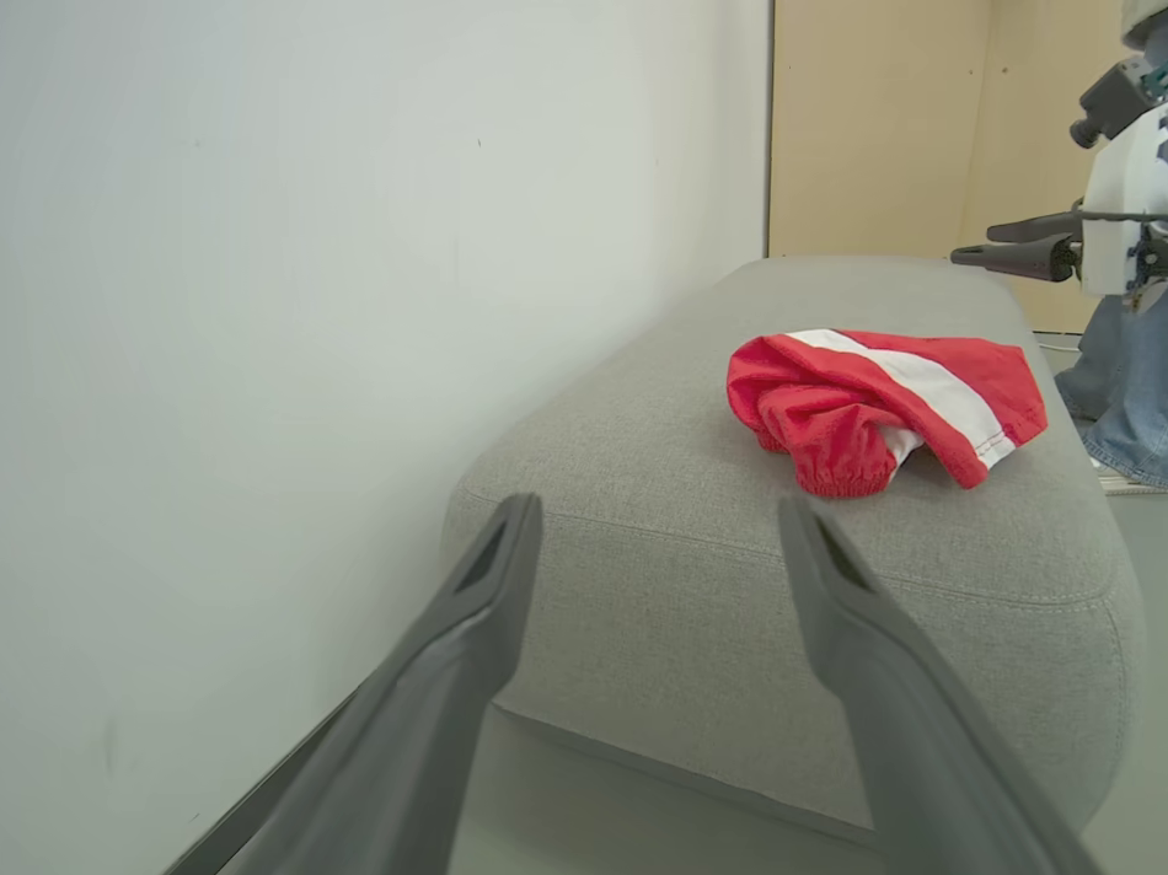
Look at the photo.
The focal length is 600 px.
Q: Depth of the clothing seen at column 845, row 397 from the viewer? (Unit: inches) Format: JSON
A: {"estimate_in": 17.5}
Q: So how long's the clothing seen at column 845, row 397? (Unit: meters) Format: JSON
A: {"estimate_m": 0.245}
